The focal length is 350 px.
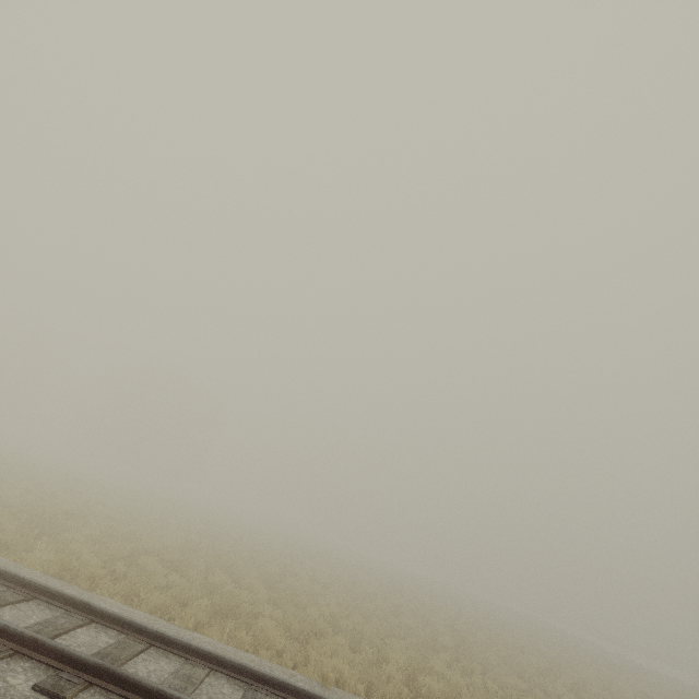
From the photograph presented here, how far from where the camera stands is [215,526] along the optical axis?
2527cm

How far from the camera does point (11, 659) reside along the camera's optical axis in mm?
4309

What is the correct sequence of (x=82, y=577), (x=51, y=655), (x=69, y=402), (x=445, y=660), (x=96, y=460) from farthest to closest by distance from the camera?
(x=69, y=402) → (x=96, y=460) → (x=445, y=660) → (x=82, y=577) → (x=51, y=655)

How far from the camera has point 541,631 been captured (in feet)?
97.5

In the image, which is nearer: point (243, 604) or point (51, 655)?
point (51, 655)

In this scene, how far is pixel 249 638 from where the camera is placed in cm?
782

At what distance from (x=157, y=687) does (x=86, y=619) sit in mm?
2432

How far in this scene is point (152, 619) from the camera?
7105 millimetres

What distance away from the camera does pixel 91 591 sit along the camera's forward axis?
7762 mm

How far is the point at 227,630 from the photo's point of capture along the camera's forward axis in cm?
783

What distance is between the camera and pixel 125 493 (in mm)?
28312

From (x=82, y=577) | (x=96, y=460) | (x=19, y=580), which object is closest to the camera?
(x=19, y=580)

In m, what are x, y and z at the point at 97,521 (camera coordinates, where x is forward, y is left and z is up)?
(15.55, 11.20, -7.65)

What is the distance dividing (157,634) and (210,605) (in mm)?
4315

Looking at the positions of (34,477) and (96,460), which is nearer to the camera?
(34,477)

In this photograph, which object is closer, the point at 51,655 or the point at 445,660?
the point at 51,655

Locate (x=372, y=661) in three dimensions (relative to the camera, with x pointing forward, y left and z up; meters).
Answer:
(9.59, -0.64, -8.56)

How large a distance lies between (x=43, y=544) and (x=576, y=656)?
2842cm
